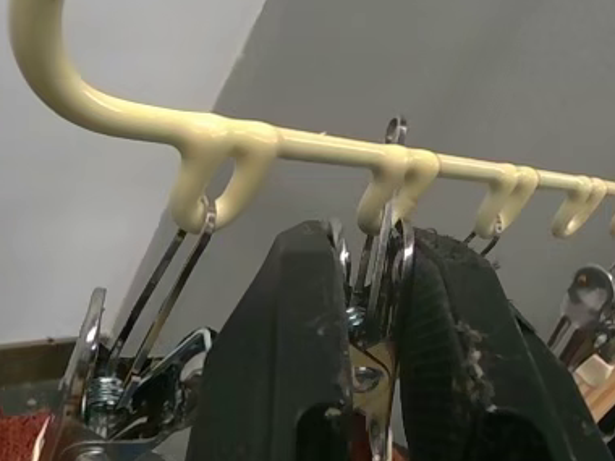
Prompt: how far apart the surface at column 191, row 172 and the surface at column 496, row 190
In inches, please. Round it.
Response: 3 inches.

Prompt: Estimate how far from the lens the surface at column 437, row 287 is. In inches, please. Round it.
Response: 3 inches.

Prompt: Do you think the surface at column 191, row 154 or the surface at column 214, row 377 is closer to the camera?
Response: The surface at column 214, row 377.

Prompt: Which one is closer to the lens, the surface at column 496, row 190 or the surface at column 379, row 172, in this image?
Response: The surface at column 379, row 172.

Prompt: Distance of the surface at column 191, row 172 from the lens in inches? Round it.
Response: 4 inches.

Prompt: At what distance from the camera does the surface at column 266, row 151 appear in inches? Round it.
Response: 4 inches.

